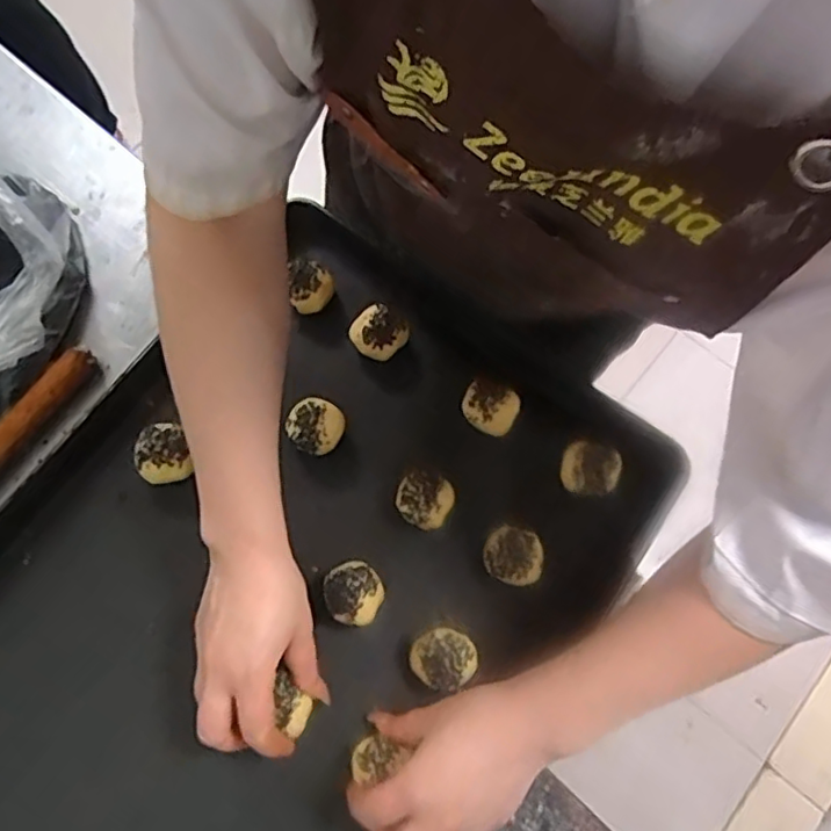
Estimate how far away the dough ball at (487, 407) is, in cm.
56.0
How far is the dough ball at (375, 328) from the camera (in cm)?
57.0
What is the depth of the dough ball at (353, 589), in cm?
51.1
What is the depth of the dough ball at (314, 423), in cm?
54.8
